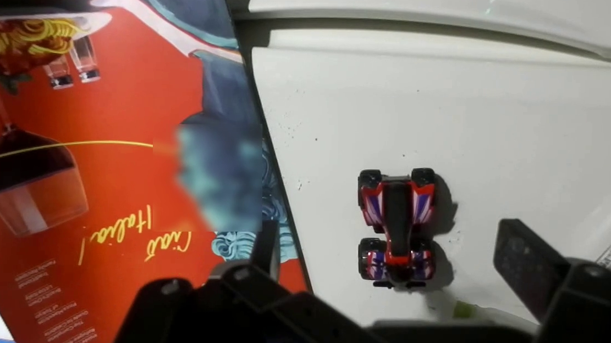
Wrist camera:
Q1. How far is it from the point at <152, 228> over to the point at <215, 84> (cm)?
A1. They're about 13.1 cm apart.

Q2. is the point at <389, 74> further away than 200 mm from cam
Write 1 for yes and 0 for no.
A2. 1

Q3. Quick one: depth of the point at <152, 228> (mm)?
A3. Its depth is about 335 mm.

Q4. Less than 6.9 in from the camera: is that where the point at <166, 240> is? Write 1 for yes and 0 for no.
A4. 0

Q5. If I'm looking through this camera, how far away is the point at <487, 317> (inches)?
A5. Roughly 11.8 in from the viewpoint.

